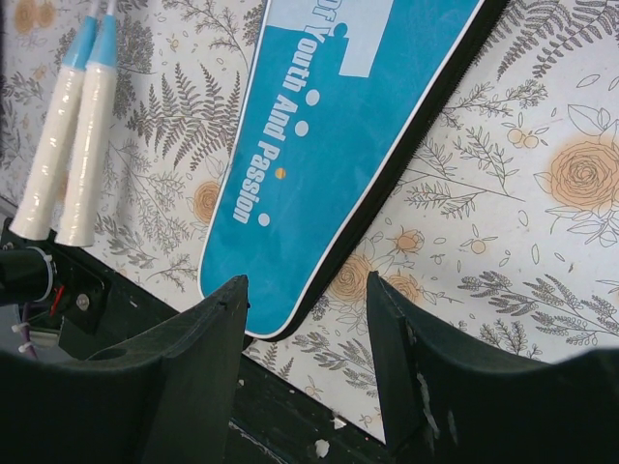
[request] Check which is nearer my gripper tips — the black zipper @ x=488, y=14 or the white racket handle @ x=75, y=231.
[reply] the black zipper
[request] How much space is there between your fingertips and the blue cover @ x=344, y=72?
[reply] 19.1 centimetres
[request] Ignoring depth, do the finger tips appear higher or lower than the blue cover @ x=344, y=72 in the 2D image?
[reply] lower
